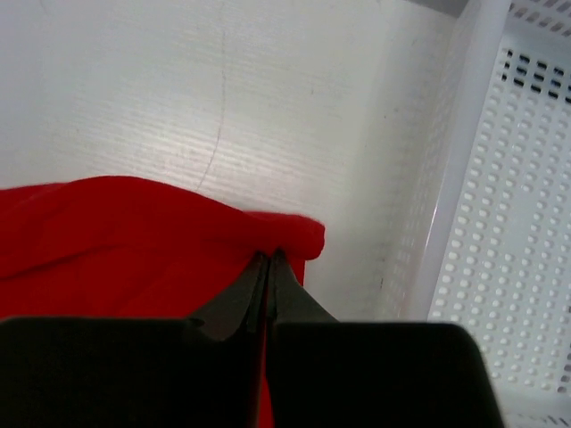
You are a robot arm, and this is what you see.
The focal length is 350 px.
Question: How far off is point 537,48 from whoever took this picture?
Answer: ~26.6 cm.

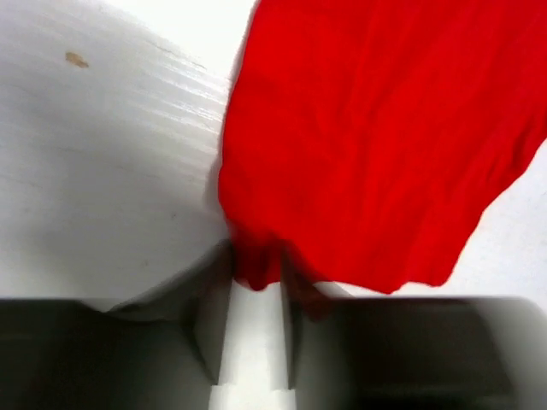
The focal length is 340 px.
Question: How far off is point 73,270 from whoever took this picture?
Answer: ~13.3 cm.

